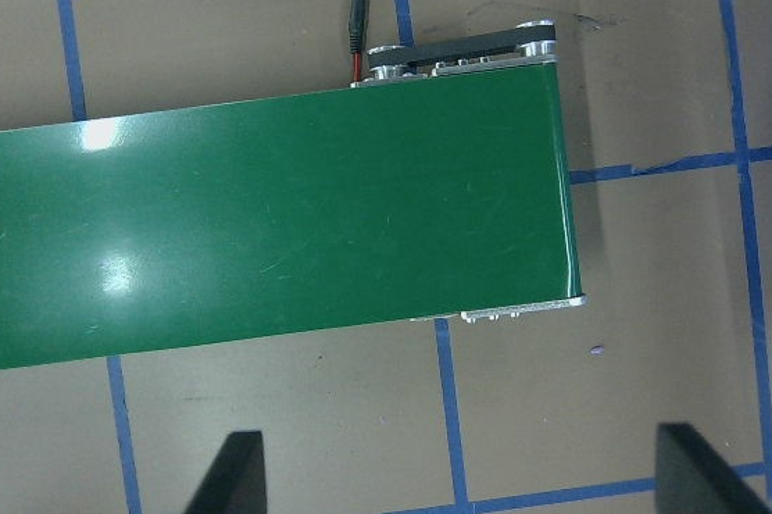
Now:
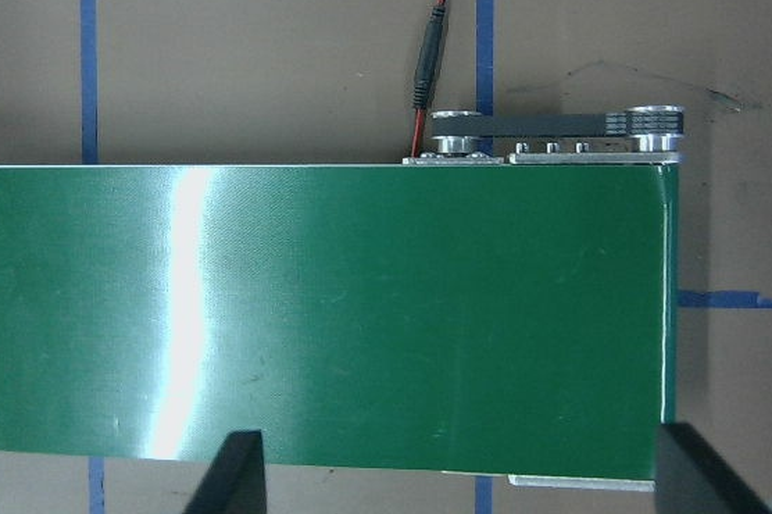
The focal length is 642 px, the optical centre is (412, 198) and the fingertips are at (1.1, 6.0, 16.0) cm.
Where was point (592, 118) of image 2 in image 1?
[489, 37]
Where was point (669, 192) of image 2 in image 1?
[551, 84]
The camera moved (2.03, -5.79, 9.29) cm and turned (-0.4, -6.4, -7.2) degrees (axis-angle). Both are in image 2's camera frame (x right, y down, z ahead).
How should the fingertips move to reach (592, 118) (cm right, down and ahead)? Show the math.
Match in image 1: (489, 37)
Lens distortion: small
Corrected for the turn = (489, 37) rotated by (0.4, 6.4, 7.2) degrees = (584, 44)
Shift in y = 44 - 118 = -74 px
Pixels from centre = 44 - 198 = -154 px
Depth = (focal length * move down - pixels from centre * move ahead) / shift = (642 * (-5.79) - (-154) * 9.29) / (-74) = (-3717.18 - (-1430.66)) / (-74) = -2286.52 / (-74) = 30.9 cm
Right of the camera = (x - centre x) * depth / focal length = (592 - 412) * 30.9 / 642 = 8.7 cm
Down from the camera = (y - centre y) * depth / focal length = (118 - 198) * 30.9 / 642 = -3.9 cm
Offset = (right, down, depth) - fingertips = (8.7, -3.9, 30.9) - (1.1, 6.0, 16.0) = (7.6, -9.9, 14.9) cm
Would closing now pinch that exact spot? no
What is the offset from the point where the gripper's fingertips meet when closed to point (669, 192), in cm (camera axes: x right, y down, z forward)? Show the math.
Match in image 1: (551, 84)
Lens distortion: small
Corrected for the turn = (551, 84) rotated by (0.4, 6.4, 7.2) degrees = (642, 99)
Shift in y = 99 - 192 = -93 px
Pixels from centre = 99 - 198 = -99 px
Depth = (focal length * move down - pixels from centre * move ahead) / shift = (642 * (-5.79) - (-99) * 9.29) / (-93) = (-3717.18 - (-919.71)) / (-93) = -2797.47 / (-93) = 30.1 cm
Right of the camera = (x - centre x) * depth / focal length = (669 - 412) * 30.1 / 642 = 12.0 cm
Down from the camera = (y - centre y) * depth / focal length = (192 - 198) * 30.1 / 642 = -0.3 cm
Offset = (right, down, depth) - fingertips = (12.0, -0.3, 30.1) - (1.1, 6.0, 16.0) = (10.9, -6.3, 14.1) cm
Would closing now pinch that exact spot? no
